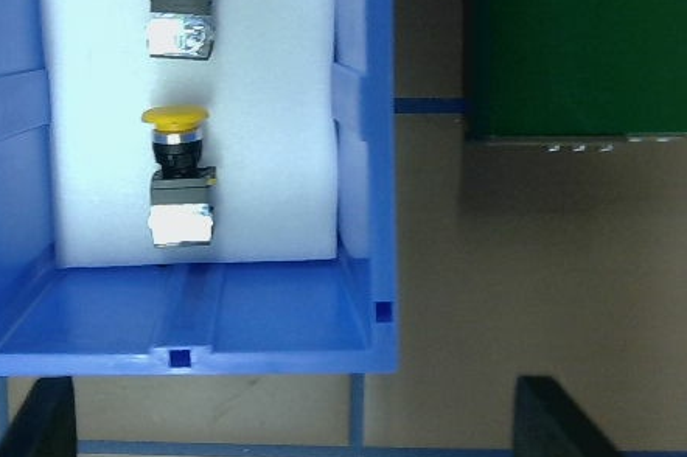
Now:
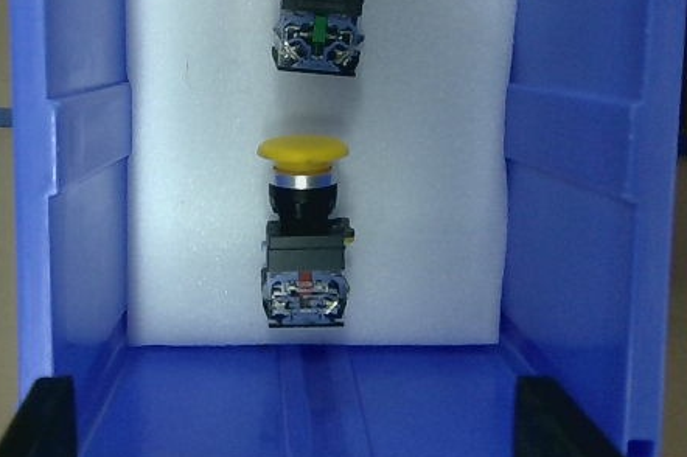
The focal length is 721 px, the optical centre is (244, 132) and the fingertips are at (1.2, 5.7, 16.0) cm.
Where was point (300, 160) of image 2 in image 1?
[171, 123]
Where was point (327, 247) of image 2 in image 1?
[194, 187]
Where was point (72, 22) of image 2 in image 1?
out of view
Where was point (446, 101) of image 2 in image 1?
[286, 77]
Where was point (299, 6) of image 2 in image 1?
[163, 10]
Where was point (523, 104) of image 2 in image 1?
[337, 78]
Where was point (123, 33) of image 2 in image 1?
[36, 31]
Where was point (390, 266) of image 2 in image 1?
[252, 203]
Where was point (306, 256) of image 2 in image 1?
[179, 194]
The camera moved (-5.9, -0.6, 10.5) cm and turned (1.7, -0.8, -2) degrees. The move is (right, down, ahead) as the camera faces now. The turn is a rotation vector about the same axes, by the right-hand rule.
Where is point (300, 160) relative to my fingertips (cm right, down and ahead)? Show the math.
Match in image 1: (171, 123)
Lens distortion: small
Corrected for the turn = (171, 123) rotated by (-1.7, 0.8, 2) degrees = (181, 142)
Disparity in x = 181 - 300 = -119 px
Pixels from centre = 181 - 244 = -63 px
Depth = (focal length * move right - pixels from centre * move ahead) / disparity = (721 * (-5.9) - (-63) * 10.5) / (-119) = (-4253.9 - (-661.5)) / (-119) = -3592.4 / (-119) = 30.2 cm
Right of the camera = (x - centre x) * depth / focal length = (300 - 244) * 30.2 / 721 = 2.3 cm
Down from the camera = (y - centre y) * depth / focal length = (160 - 132) * 30.2 / 721 = 1.2 cm
From the fingertips = (right, down, depth) - fingertips = (2.3, 1.2, 30.2) - (1.2, 5.7, 16.0) = (1.1, -4.5, 14.2) cm
If I closed now, would that point be between the fingertips? no
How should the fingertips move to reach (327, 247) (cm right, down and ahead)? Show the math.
Match in image 1: (194, 187)
Lens distortion: small
Corrected for the turn = (194, 187) rotated by (-1.7, 0.8, 2) degrees = (202, 207)
Disparity in x = 202 - 327 = -125 px
Pixels from centre = 202 - 244 = -42 px
Depth = (focal length * move right - pixels from centre * move ahead) / disparity = (721 * (-5.9) - (-42) * 10.5) / (-125) = (-4253.9 - (-441)) / (-125) = -3812.9 / (-125) = 30.5 cm
Right of the camera = (x - centre x) * depth / focal length = (327 - 244) * 30.5 / 721 = 3.5 cm
Down from the camera = (y - centre y) * depth / focal length = (247 - 132) * 30.5 / 721 = 4.9 cm
From the fingertips = (right, down, depth) - fingertips = (3.5, 4.9, 30.5) - (1.2, 5.7, 16.0) = (2.3, -0.8, 14.5) cm
If I closed now, would that point be between the fingertips? no
